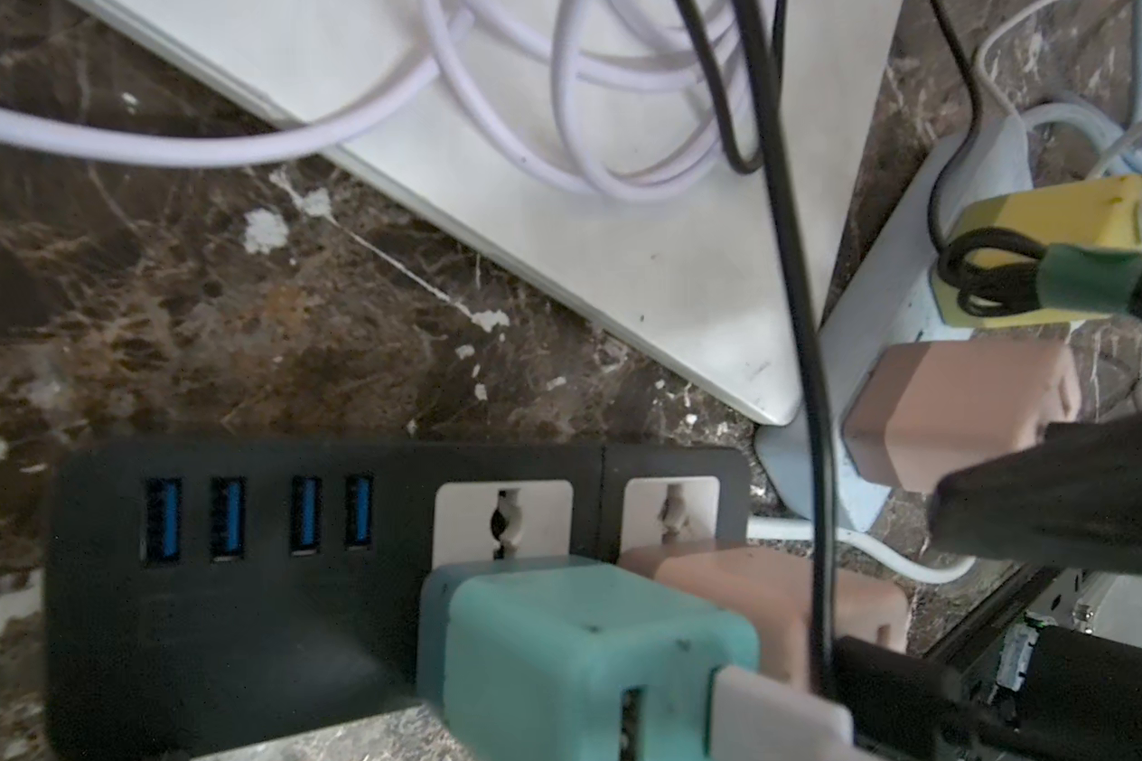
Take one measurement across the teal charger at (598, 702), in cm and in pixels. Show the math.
True span ≈ 4.9 cm
Edges: (418, 659), (708, 728)
Span in the image = √((708 - 418)² + (728 - 659)²) = 298 px
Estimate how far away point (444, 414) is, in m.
0.150
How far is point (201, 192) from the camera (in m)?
0.118
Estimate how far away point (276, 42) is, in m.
0.111
